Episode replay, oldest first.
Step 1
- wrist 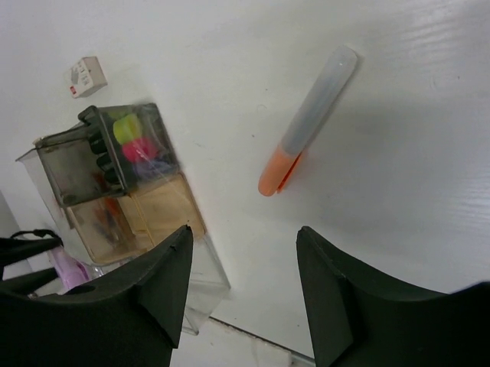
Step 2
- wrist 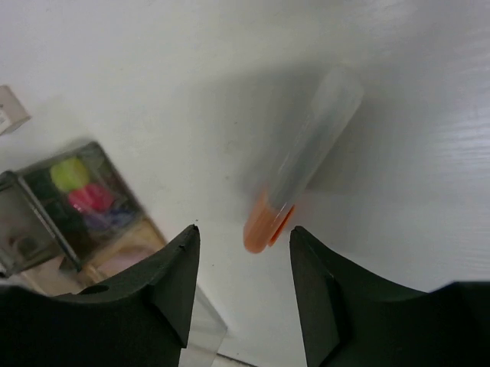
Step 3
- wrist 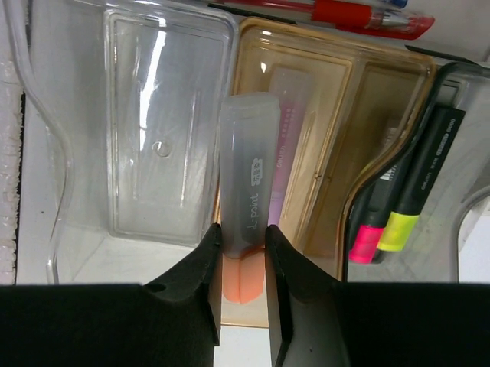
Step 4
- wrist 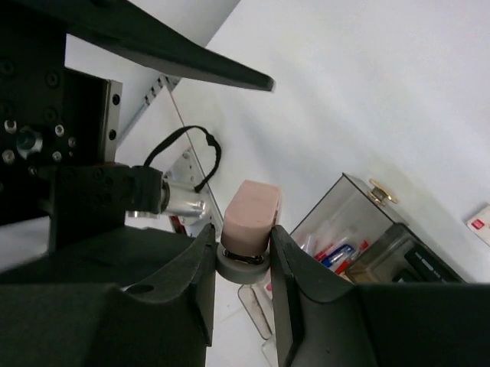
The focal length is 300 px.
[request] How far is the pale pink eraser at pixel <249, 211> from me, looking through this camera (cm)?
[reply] 13.7cm
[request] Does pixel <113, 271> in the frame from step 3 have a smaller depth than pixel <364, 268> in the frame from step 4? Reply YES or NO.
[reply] YES
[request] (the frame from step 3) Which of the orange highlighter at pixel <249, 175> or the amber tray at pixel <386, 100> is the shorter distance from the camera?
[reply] the orange highlighter
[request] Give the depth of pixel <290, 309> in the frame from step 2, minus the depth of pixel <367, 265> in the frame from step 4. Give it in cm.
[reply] -12.8cm
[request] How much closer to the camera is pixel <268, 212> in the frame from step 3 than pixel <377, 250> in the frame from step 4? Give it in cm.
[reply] 22.7cm
